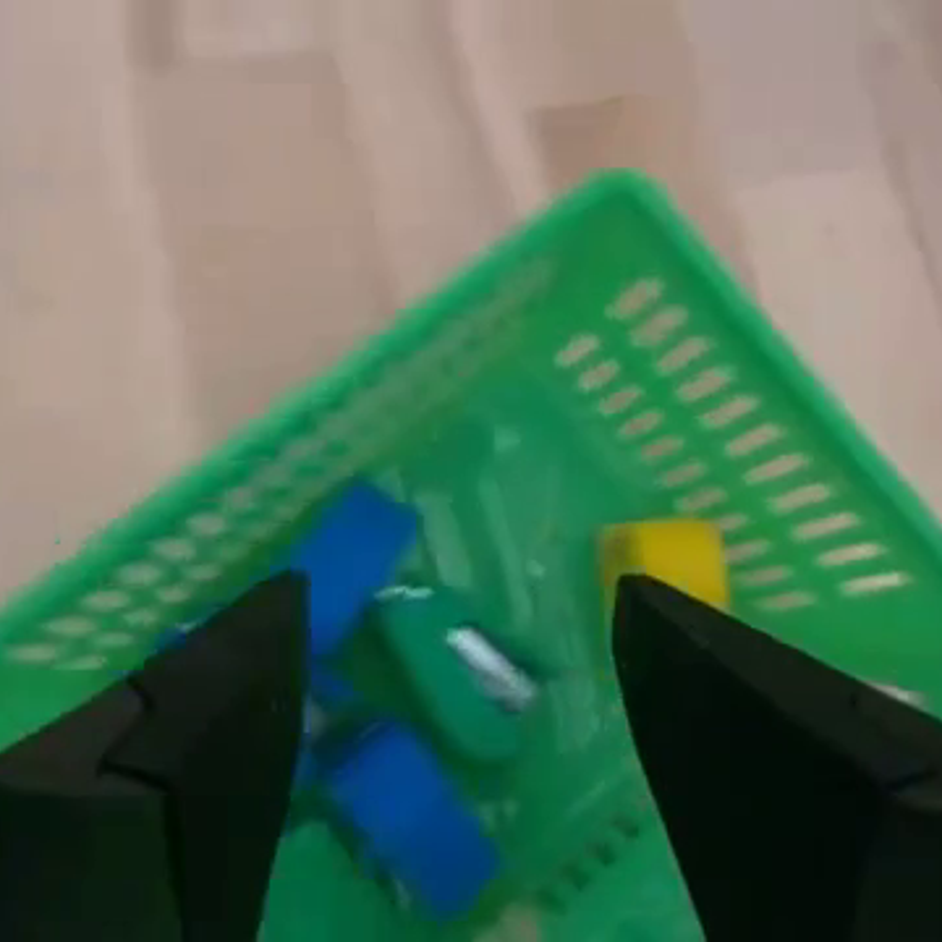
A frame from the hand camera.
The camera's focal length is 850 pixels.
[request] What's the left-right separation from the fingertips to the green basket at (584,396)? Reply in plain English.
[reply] Close to 3.2cm to the right.
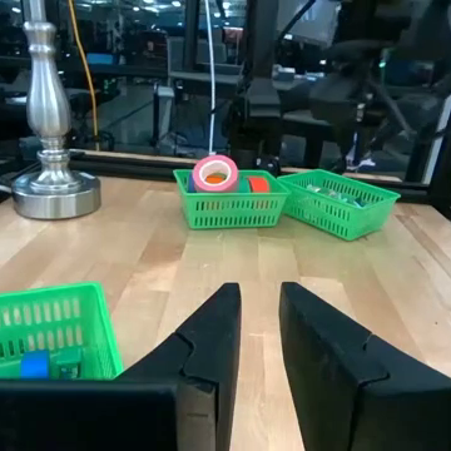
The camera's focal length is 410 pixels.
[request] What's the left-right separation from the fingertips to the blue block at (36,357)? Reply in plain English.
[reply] Close to 14.3cm to the left.
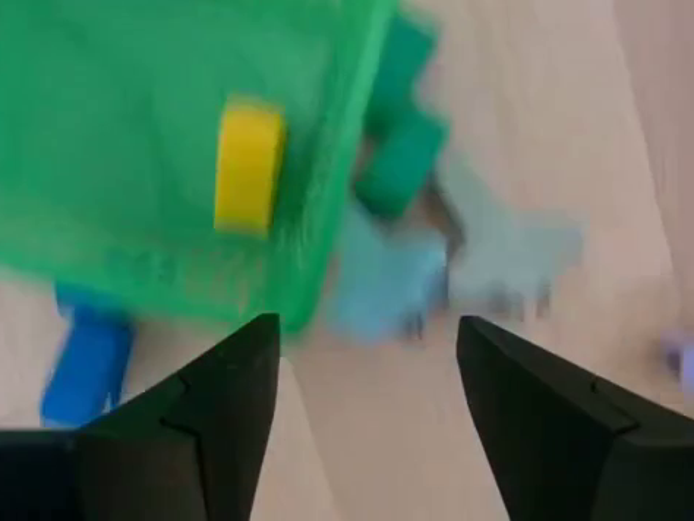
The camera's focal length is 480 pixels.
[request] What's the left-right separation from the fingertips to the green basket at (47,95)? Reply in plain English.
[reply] Close to 10.7cm to the left.
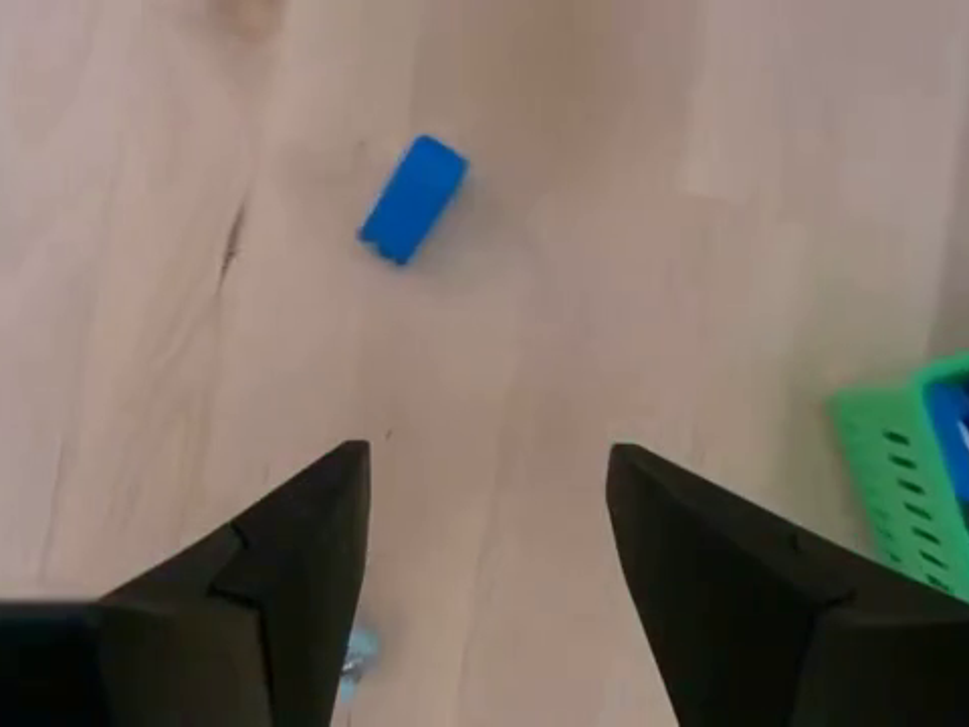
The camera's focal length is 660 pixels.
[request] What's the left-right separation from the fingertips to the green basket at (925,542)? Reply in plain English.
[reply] Close to 12.9cm to the right.
